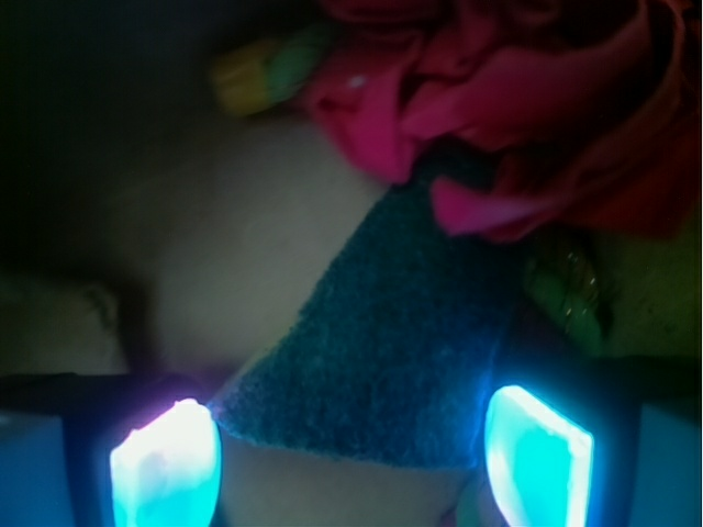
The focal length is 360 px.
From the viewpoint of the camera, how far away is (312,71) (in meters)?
0.081

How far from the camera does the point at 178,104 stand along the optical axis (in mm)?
90

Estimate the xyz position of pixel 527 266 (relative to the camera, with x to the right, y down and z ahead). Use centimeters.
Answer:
(4.8, -0.1, 8.8)

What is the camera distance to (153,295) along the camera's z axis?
9.8 centimetres

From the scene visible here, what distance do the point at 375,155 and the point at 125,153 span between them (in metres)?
0.065

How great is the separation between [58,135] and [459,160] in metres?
0.104

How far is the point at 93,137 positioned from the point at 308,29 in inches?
2.44

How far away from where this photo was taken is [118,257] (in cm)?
9.7

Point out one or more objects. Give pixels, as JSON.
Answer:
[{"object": "red flower", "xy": [516, 99]}]

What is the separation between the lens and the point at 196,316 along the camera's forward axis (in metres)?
0.098

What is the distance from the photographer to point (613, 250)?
0.290 feet

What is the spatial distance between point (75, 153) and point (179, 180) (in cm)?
3.0

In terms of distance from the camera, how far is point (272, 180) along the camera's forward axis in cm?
9.3

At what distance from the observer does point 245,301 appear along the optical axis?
0.097 m

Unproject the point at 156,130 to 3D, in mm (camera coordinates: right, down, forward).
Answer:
(-46, -36, 91)
